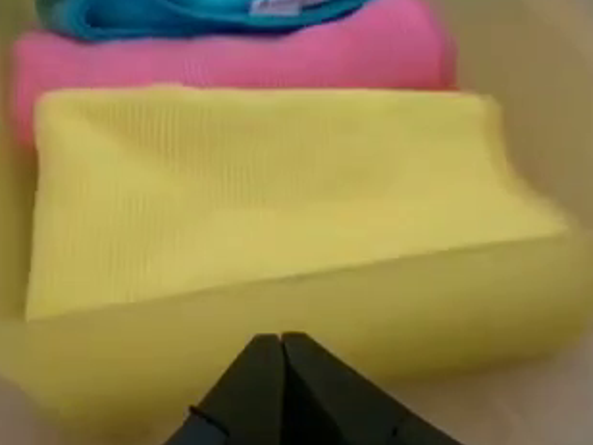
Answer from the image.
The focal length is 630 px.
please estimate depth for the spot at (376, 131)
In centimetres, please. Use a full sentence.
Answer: The range from the camera to the spot at (376, 131) is 19.6 cm.
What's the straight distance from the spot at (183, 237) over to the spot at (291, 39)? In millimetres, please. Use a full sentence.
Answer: The direct distance between the spot at (183, 237) and the spot at (291, 39) works out to 96 mm.
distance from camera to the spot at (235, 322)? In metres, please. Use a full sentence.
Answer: From the lens, the spot at (235, 322) is about 0.135 m away.
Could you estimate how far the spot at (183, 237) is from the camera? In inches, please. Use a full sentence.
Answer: The spot at (183, 237) appears at a camera distance of 6.3 in.
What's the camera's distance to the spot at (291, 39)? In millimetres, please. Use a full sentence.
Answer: The spot at (291, 39) lies at roughly 224 mm from the camera.
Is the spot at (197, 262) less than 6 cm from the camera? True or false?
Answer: false
